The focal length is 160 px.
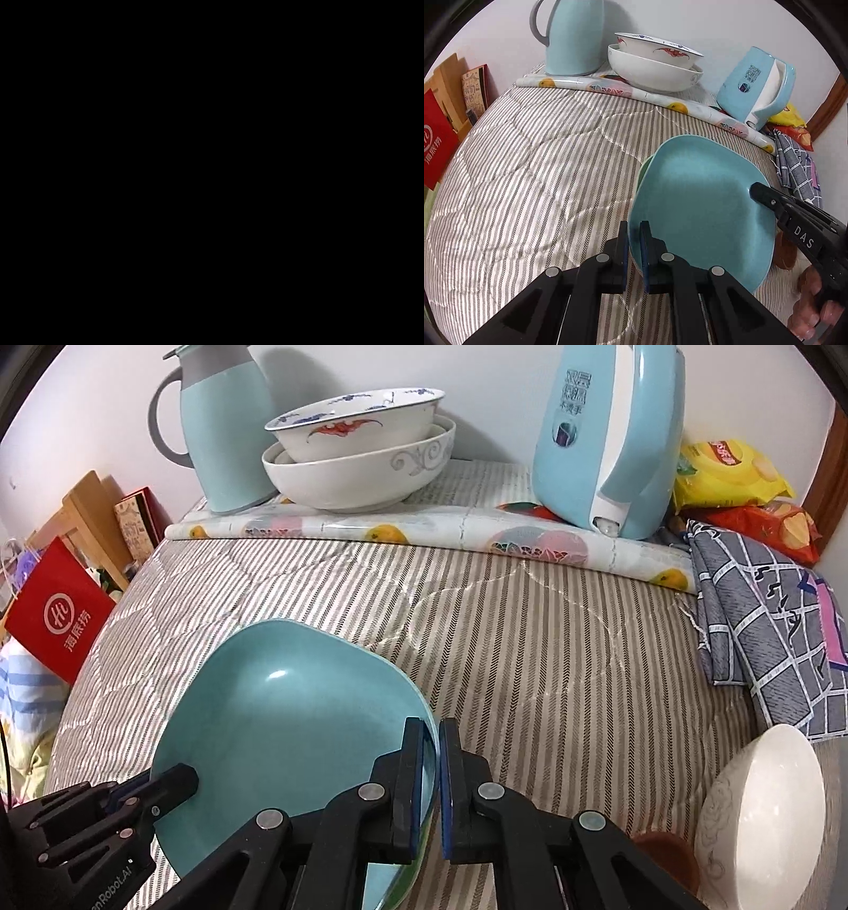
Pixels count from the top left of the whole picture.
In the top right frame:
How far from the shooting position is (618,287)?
6.5 cm

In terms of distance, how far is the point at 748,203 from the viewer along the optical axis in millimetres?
149

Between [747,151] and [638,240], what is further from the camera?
[747,151]

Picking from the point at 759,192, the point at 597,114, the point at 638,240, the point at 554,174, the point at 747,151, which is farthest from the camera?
the point at 747,151

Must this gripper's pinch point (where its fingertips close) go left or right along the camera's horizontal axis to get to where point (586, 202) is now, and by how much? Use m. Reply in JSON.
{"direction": "left", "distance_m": 0.048}

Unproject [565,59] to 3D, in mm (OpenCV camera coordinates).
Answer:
(-134, -248, 233)

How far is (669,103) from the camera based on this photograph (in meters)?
0.25

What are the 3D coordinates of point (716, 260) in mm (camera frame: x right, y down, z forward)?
(79, 73, 130)

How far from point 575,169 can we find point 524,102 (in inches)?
7.48

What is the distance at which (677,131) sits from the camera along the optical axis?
0.24 metres

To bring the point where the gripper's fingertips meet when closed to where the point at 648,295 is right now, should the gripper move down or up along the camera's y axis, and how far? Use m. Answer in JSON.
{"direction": "down", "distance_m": 0.071}

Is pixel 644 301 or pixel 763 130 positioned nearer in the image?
pixel 644 301

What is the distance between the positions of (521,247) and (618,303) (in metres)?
0.11

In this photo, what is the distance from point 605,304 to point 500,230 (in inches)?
5.18

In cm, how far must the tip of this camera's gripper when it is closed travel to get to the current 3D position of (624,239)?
3.7

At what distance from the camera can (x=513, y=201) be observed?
0.475 feet

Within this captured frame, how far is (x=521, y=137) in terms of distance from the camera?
0.612ft

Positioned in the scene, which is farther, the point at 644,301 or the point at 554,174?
the point at 554,174

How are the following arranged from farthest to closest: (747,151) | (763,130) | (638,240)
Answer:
1. (763,130)
2. (747,151)
3. (638,240)

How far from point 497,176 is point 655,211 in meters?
0.20

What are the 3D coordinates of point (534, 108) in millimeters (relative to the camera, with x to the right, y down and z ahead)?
(-167, -129, 215)

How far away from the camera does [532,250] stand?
12.8 cm

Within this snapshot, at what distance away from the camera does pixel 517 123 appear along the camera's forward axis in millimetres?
196

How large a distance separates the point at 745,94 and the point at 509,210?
45.3 cm

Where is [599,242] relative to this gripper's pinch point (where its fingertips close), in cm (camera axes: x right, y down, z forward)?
(-3.3, 2.0, 1.6)

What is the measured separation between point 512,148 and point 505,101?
147 mm

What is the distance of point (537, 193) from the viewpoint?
0.16 m
